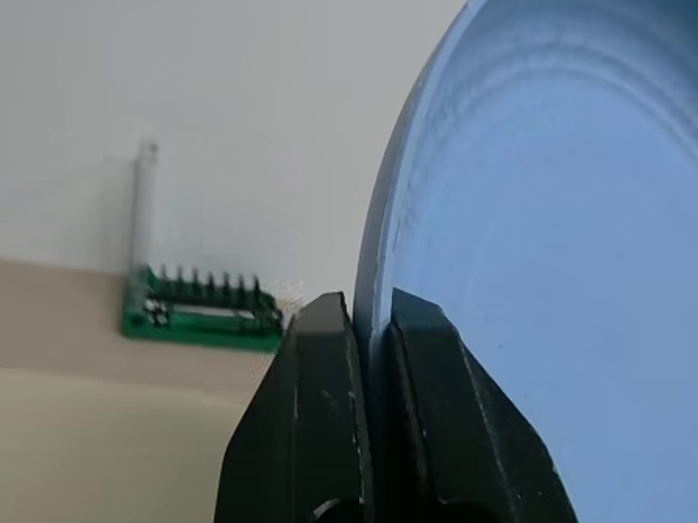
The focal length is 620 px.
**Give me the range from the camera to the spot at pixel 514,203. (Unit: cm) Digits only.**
14.2

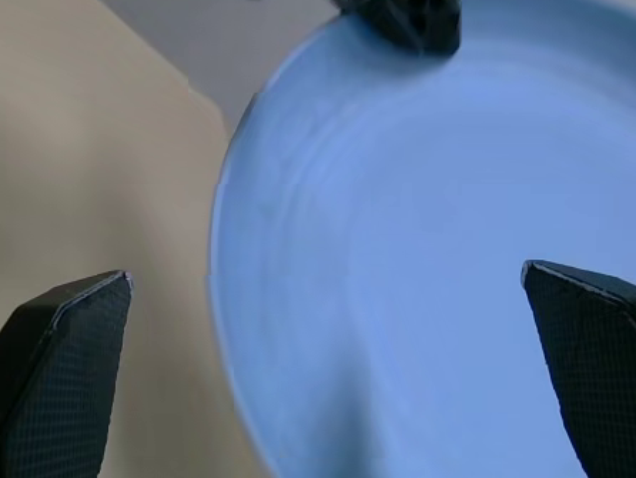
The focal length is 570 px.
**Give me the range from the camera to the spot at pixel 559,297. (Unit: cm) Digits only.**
9.5

